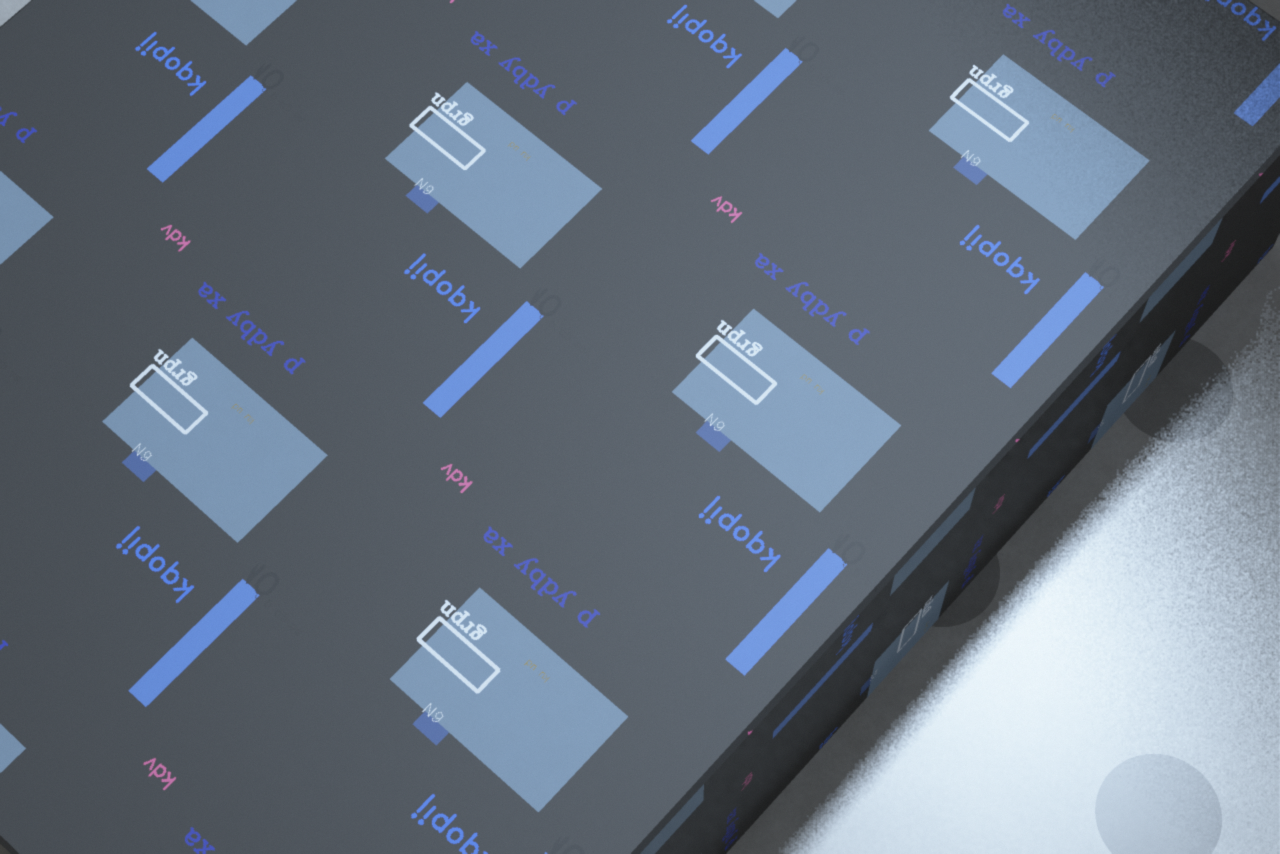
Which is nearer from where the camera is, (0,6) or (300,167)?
(300,167)

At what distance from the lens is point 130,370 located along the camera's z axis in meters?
0.346

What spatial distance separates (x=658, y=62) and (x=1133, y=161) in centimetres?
7.1

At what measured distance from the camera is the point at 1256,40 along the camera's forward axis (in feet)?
1.198

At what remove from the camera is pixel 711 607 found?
1.086 ft

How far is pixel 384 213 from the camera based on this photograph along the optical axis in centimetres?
35.6

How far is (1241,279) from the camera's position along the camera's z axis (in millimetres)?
409

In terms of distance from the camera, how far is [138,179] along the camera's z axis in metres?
0.359

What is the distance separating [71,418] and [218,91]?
0.182 feet

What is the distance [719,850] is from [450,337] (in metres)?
0.087

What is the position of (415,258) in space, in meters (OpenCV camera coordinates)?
(-0.032, -0.024, 0.353)

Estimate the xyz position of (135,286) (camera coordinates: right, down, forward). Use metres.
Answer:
(-0.072, -0.020, 0.352)

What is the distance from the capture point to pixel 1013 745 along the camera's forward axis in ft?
1.249

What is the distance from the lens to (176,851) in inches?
12.55

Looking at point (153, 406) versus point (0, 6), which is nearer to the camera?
point (153, 406)

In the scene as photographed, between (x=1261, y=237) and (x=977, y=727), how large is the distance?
92 millimetres

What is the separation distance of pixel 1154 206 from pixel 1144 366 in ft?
0.132

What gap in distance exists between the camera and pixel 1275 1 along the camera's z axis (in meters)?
0.434

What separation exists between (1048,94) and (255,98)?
117mm

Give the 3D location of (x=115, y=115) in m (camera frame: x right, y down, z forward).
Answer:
(-0.077, -0.046, 0.363)
